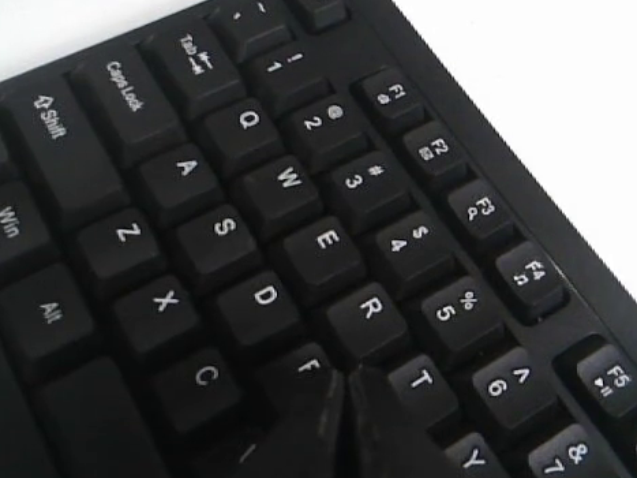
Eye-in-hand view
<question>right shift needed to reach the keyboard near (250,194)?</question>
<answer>No</answer>
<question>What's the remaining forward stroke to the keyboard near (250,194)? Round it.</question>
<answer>Approximately 0.05 meters</answer>
